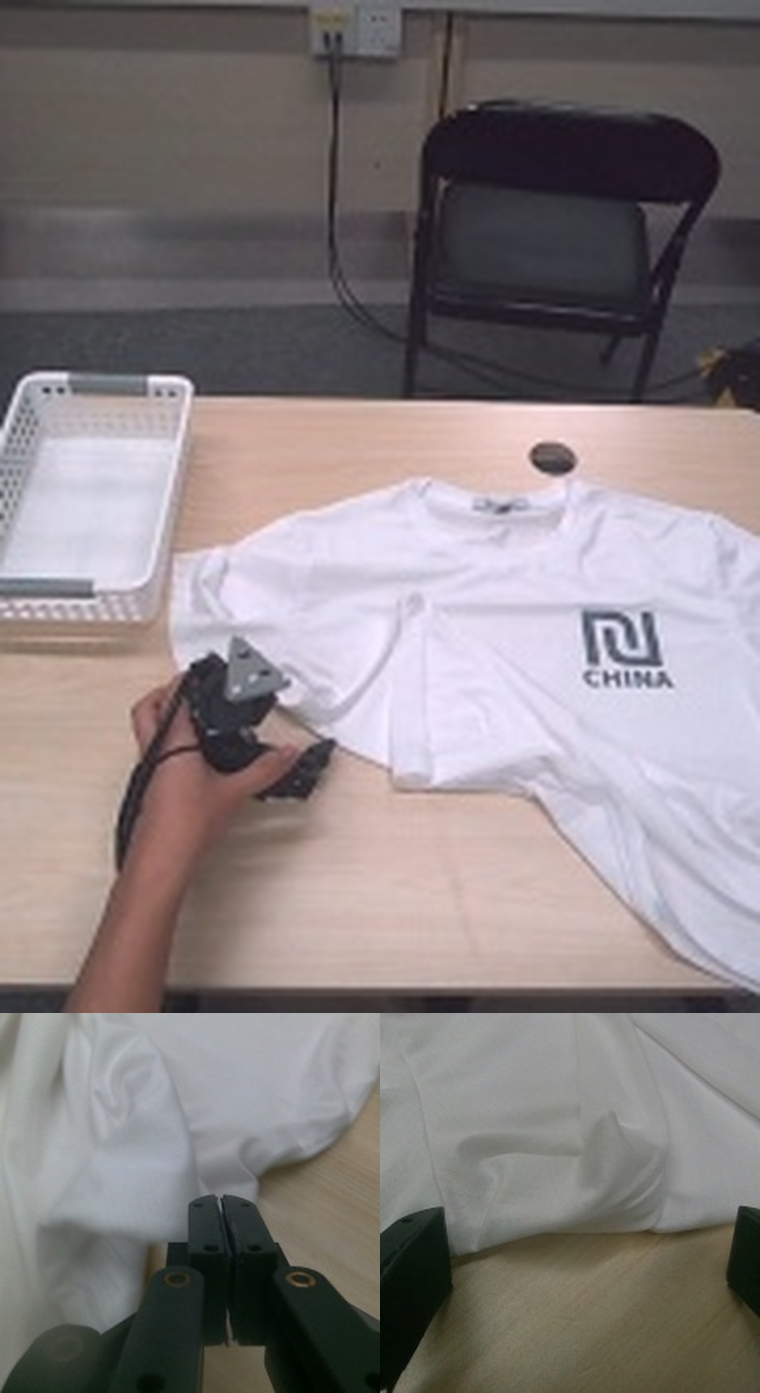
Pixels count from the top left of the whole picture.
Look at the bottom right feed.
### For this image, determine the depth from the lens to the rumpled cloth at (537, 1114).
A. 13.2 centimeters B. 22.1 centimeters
A. 13.2 centimeters

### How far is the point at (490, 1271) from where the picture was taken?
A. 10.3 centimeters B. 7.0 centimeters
A. 10.3 centimeters

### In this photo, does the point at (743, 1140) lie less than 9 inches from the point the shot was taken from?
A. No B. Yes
B. Yes

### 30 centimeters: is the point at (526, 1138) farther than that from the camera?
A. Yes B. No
B. No

